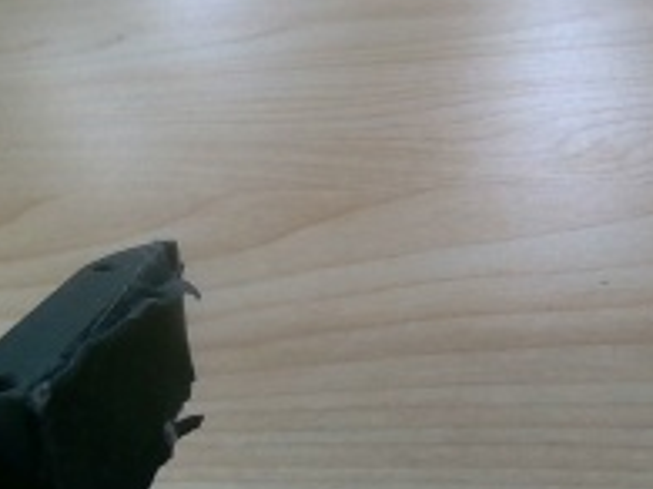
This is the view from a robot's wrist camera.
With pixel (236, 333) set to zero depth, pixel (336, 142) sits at 1.9 inches.
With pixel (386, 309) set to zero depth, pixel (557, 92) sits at 2.0 inches.
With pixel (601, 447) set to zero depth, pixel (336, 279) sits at 1.7 inches.
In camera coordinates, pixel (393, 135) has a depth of 8.2 inches.
